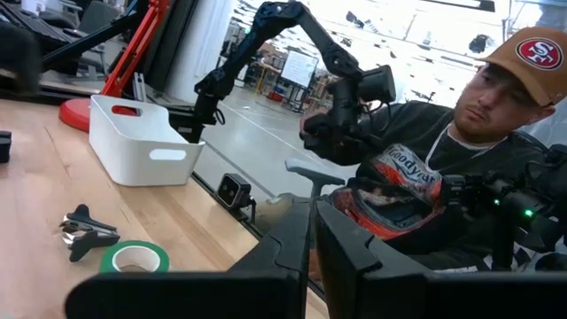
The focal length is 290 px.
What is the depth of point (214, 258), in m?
0.355
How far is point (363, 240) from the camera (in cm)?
7.2
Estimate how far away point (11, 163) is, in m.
0.361
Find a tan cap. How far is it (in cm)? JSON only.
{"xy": [546, 76], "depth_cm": 40.7}
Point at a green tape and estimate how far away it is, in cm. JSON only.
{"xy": [140, 253], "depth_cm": 29.9}
